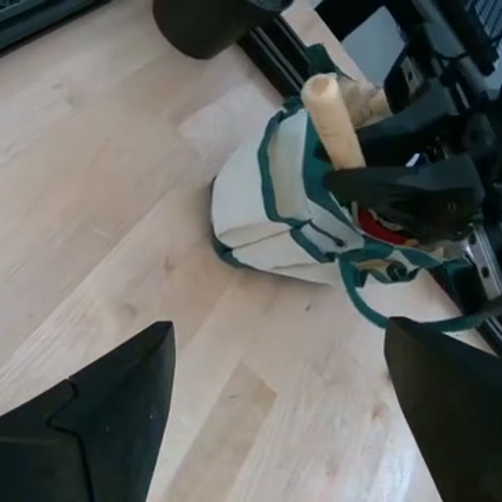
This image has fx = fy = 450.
Prompt: Is the black pot @ (202,25) nearer the camera than the wooden handle @ (321,92), or is it the reverse?
Response: It looks like the wooden handle is nearer.

Prompt: To grasp the wooden handle @ (321,92), what opening width is needed (inches)?
Response: I'd put it at 0.6 inches.

Prompt: please estimate depth for the bag @ (286,232)
In inches, please.
Response: Maybe 13.1 inches.

